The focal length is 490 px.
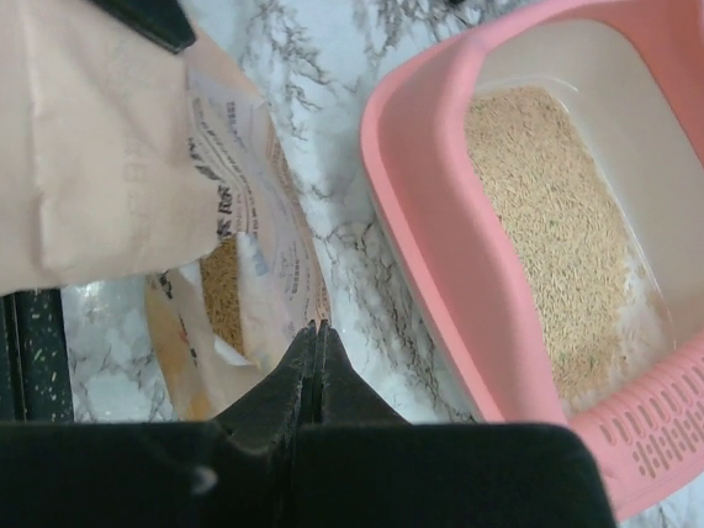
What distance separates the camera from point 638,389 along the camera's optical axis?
1.184ft

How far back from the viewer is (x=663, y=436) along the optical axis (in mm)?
346

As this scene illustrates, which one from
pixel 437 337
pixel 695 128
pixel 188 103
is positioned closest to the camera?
pixel 188 103

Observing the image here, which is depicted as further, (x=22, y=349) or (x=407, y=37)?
(x=407, y=37)

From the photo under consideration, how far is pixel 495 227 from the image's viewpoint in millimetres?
274

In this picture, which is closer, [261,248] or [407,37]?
[261,248]

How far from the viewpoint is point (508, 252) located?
27.4cm

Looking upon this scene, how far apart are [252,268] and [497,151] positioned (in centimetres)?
32.4

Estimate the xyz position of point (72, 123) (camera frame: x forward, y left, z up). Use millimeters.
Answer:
(126, 74, 37)

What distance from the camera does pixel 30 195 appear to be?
11.5 centimetres

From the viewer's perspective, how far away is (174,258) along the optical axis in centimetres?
15.6

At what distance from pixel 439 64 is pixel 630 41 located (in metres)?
0.22

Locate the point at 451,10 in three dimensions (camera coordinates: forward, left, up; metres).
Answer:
(0.473, -0.096, 0.244)

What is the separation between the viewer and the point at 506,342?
0.29 meters

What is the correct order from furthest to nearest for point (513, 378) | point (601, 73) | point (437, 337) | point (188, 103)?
point (601, 73), point (437, 337), point (513, 378), point (188, 103)

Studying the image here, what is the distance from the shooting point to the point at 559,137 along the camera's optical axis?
47.0 cm

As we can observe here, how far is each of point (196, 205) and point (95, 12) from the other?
0.07 meters

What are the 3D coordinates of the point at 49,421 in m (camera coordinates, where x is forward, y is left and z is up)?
(0.337, 0.218, -0.113)

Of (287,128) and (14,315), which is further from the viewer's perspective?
(287,128)

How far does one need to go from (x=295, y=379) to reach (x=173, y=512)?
70 millimetres

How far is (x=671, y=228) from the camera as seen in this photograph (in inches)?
17.42

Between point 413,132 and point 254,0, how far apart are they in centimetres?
23.3

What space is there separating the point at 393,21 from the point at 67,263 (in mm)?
416
